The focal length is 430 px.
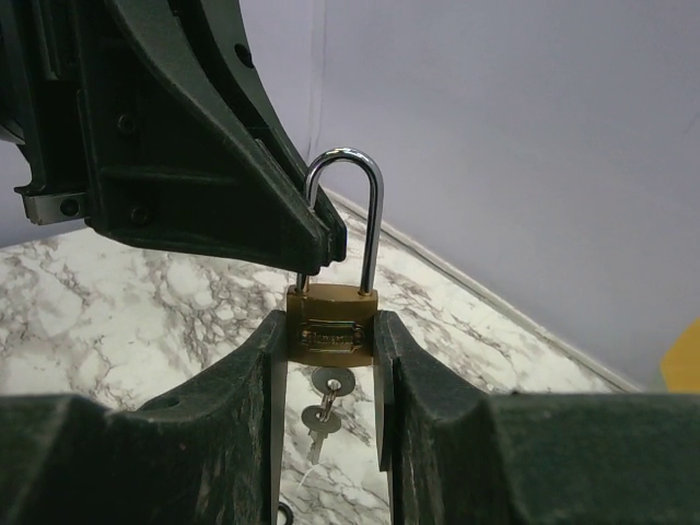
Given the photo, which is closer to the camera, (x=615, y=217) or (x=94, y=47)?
(x=94, y=47)

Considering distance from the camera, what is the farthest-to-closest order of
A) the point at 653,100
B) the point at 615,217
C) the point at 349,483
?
the point at 615,217, the point at 653,100, the point at 349,483

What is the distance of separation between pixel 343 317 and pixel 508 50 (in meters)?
0.579

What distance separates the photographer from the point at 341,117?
2.793ft

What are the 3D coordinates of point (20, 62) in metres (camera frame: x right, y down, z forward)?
(-0.099, -0.060, 0.127)

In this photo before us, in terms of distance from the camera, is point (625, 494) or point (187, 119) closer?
point (625, 494)

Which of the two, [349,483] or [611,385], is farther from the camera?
[611,385]

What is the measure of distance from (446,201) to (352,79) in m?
0.294

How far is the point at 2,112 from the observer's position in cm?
14.1

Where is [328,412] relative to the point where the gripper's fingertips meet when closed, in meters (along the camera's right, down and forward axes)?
(-0.002, 0.037, 0.012)

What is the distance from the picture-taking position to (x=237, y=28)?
153 millimetres

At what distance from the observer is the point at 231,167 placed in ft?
0.420

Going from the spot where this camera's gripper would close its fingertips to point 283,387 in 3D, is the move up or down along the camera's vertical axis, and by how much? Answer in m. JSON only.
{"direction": "down", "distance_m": 0.021}

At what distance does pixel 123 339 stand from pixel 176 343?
2.46 inches

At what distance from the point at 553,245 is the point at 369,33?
470mm

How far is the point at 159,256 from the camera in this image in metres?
0.651

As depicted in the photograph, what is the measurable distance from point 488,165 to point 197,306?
47.1cm

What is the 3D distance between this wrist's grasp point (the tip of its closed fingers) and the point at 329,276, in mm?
530

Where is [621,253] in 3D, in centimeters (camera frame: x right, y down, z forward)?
(35.2, -1.5, 55.7)

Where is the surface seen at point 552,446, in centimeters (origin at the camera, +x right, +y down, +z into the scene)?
(1.6, 1.4, 3.3)

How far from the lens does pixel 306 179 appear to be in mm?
134

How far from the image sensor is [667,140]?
0.484 metres

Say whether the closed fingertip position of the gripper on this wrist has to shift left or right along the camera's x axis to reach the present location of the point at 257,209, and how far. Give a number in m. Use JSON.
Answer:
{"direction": "left", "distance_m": 0.021}

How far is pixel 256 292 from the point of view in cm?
61.9

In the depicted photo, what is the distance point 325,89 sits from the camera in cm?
85.9

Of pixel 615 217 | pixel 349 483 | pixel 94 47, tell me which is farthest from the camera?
pixel 615 217

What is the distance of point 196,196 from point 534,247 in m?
0.601
